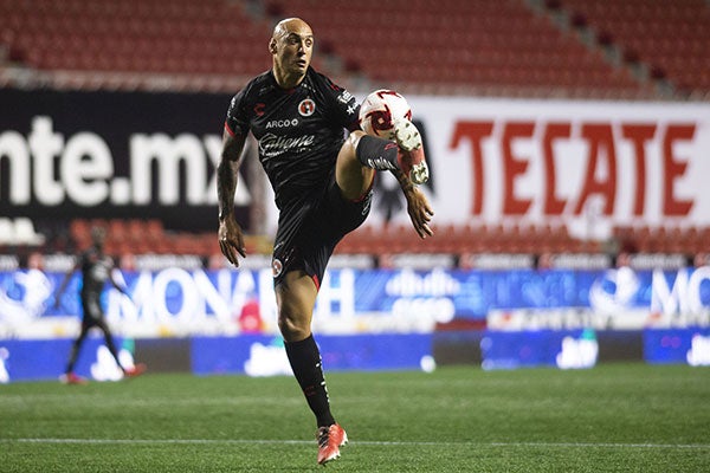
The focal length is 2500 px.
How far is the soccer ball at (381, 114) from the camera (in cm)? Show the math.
Opposite edges: (358, 115), (412, 114)
True span ≈ 26.5 cm
Span in pixels = √((412 − 358)² + (115 − 114)²) = 54 px
Depth = focal length × true span / span in pixels = 2500 × 26.5 / 54 = 1226.9 cm
